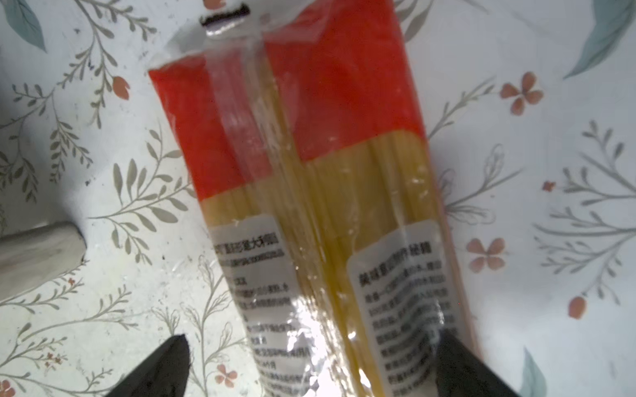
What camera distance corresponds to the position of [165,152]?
0.400ft

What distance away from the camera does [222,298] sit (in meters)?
0.129

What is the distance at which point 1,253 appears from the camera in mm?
108

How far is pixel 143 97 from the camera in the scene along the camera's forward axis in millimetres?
119

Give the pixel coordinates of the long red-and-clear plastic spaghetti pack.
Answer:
(306,123)

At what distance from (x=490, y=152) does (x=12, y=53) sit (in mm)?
216

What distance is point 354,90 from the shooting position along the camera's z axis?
0.261 feet

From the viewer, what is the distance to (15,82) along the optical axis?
130 millimetres

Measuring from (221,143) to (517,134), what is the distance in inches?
3.98

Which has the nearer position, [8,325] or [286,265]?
[286,265]

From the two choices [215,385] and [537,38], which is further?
[215,385]

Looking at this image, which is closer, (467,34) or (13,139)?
(467,34)

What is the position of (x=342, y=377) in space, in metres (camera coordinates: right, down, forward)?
(0.008, 0.056, 0.094)

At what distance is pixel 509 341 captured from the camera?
0.110 m

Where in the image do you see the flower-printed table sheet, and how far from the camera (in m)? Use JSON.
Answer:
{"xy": [597, 216], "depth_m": 0.098}

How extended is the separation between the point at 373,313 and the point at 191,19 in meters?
0.126

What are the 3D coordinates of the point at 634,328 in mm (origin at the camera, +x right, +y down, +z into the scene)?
(112, 43, 102)

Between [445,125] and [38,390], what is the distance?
257 mm

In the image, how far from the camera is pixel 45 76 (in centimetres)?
12.6
